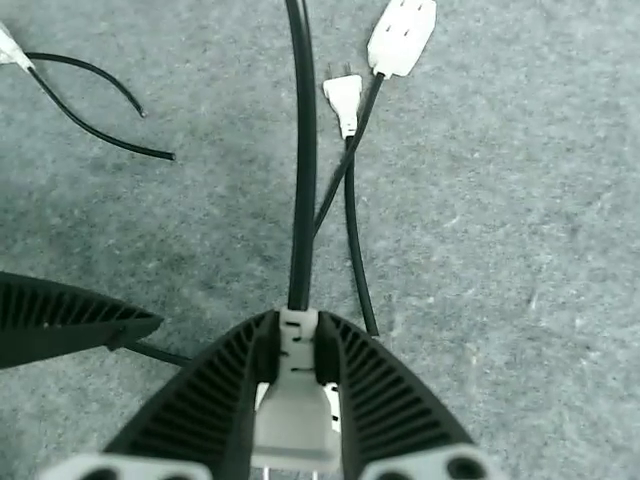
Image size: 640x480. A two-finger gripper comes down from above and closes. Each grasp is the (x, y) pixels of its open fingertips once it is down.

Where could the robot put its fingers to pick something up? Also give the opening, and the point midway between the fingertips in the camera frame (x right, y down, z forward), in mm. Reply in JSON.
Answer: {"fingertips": [[334, 284], [386, 274]], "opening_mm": 28, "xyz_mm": [15, 20, 236]}

